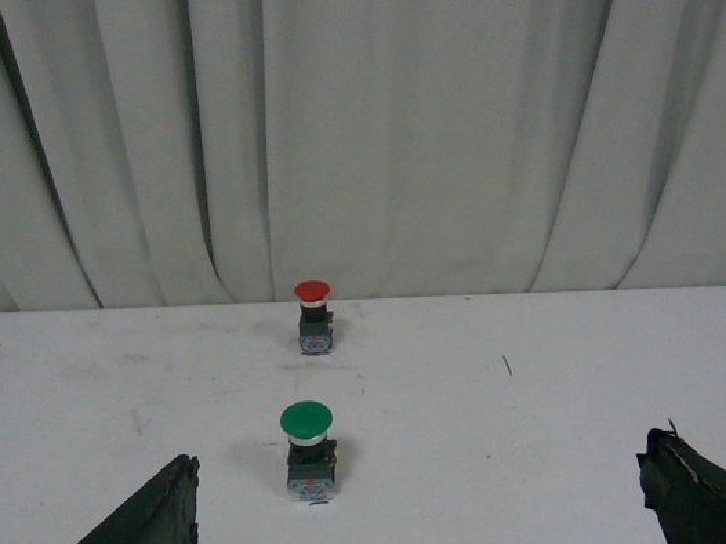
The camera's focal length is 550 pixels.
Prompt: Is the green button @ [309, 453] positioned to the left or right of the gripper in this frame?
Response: Left.

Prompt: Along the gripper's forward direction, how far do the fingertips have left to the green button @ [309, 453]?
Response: 227 millimetres.

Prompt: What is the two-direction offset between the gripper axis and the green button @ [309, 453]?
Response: 42 millimetres left and 206 millimetres down.

